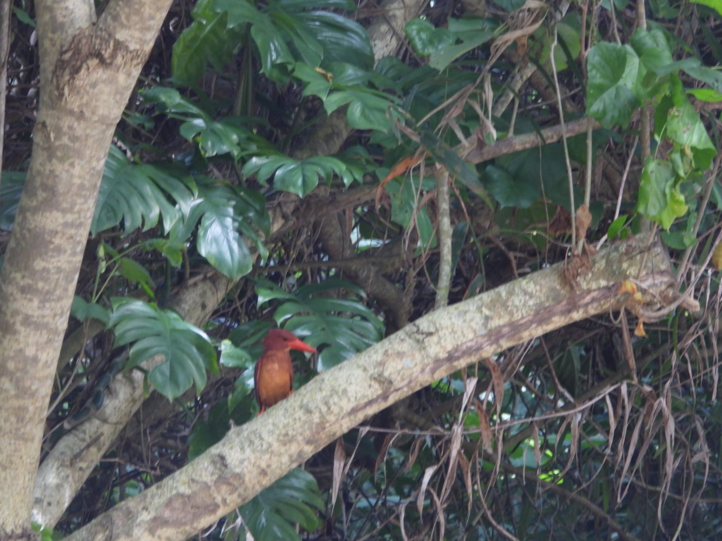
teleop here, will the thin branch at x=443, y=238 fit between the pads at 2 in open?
Yes

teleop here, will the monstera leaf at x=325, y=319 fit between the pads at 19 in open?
Yes

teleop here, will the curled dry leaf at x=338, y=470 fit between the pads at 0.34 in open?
No

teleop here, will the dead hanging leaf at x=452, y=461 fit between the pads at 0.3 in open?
No

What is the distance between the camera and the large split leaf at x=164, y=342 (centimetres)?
242.4 cm

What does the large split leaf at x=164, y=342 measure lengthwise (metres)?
0.267 m

